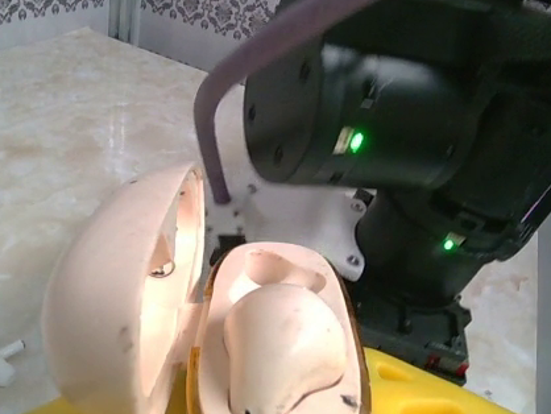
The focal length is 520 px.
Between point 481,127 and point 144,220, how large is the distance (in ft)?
0.484

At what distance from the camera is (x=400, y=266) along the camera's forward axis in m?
0.223

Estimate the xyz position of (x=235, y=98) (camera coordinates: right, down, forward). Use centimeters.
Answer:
(-5.5, -14.8, 69.9)

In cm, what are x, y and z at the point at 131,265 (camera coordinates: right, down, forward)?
(-1.7, 0.7, 6.0)

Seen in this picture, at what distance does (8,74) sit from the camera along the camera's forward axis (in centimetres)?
62.0

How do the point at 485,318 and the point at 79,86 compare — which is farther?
the point at 79,86

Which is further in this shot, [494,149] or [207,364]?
[494,149]

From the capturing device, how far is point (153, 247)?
0.063 meters

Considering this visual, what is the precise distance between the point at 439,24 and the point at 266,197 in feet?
0.412

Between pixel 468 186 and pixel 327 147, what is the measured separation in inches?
2.92

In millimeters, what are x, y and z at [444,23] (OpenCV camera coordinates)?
(48, -52, 146)

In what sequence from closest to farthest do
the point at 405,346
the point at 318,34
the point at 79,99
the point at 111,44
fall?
the point at 318,34
the point at 405,346
the point at 79,99
the point at 111,44

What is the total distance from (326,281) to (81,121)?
1.752 feet

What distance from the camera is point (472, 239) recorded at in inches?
8.09

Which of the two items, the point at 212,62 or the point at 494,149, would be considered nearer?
the point at 494,149

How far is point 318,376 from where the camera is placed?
0.060 m

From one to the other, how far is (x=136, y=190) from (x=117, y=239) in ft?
0.038

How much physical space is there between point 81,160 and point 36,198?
2.95 inches

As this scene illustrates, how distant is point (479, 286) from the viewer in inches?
17.93

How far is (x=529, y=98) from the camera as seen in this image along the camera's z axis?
167mm

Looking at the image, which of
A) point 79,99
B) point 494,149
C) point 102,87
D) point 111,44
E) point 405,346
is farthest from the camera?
point 111,44

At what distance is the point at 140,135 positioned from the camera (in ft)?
1.841

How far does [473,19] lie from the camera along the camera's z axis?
148 millimetres
